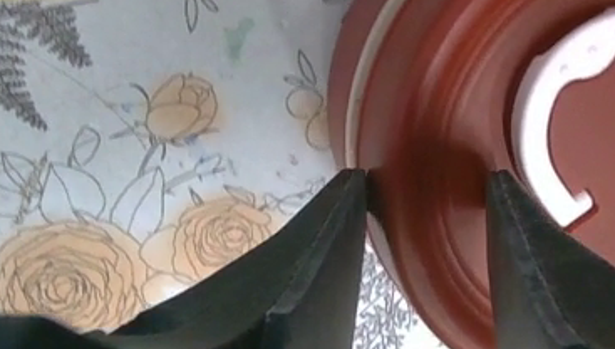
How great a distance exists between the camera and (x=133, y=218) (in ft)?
0.67

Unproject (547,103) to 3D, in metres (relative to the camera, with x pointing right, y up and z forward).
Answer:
(0.047, 0.014, 0.137)

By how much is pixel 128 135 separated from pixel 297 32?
0.05 metres

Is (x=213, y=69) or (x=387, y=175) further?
(x=213, y=69)

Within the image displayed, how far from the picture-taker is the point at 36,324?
0.122 feet

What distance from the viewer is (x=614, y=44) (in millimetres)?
135

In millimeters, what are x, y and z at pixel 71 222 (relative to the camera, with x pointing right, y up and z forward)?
(-59, -12, 201)

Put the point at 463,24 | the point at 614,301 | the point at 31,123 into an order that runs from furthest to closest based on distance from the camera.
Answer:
the point at 31,123 → the point at 463,24 → the point at 614,301

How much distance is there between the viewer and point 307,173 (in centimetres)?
20.7

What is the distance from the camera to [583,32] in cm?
13.3

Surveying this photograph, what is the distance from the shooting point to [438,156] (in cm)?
14.0

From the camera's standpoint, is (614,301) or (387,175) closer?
(614,301)

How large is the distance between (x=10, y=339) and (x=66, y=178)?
0.548 ft

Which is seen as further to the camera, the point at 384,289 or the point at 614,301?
the point at 384,289

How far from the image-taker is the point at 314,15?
7.53 inches

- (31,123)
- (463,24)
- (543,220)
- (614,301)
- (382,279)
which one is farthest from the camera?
(382,279)

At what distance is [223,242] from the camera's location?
0.21m

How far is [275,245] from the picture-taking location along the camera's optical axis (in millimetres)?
104

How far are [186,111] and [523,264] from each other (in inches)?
4.81

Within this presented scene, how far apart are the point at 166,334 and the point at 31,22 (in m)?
0.13

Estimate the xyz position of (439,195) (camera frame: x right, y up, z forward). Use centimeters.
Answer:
(2.7, -0.4, 14.3)

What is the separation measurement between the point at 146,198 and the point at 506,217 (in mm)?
116

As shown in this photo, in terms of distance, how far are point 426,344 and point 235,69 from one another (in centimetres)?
10.8
